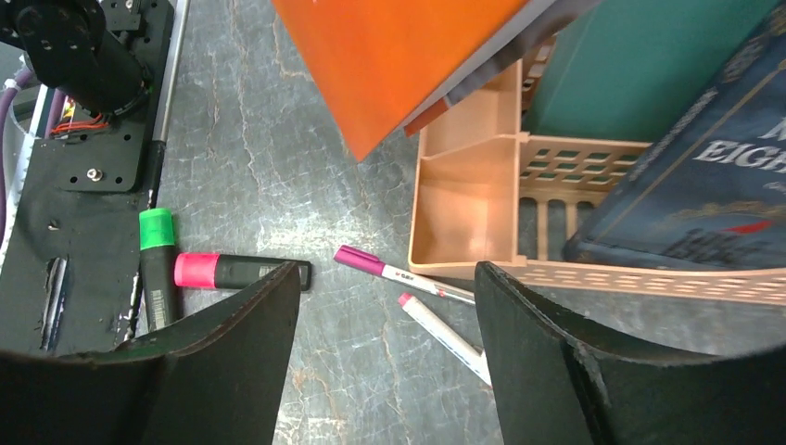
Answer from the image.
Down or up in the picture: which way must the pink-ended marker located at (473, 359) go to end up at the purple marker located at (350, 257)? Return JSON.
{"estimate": "up"}
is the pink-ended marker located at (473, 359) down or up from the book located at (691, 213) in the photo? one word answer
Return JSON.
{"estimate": "down"}
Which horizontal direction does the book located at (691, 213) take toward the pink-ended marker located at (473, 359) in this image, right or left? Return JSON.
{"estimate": "left"}
